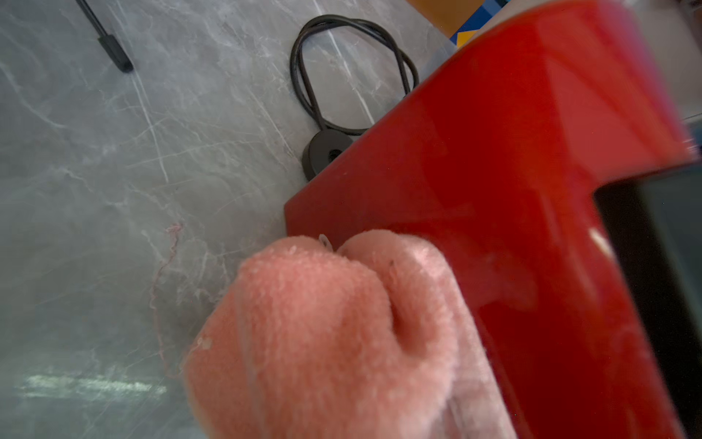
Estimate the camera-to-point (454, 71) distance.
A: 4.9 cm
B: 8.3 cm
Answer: B
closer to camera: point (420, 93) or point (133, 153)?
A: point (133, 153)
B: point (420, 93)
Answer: B
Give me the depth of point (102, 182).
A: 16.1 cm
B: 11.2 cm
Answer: A
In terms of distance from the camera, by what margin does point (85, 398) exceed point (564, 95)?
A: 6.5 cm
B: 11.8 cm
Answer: A
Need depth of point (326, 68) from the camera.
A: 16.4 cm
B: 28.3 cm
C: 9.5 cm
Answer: B
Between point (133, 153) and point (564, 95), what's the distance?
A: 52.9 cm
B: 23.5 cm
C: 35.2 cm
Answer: B
